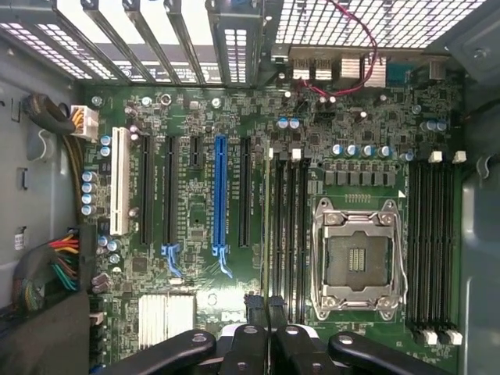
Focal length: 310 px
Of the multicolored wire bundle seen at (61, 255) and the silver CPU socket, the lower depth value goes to the multicolored wire bundle.
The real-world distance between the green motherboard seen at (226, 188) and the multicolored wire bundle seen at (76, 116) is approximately 0.125 m.
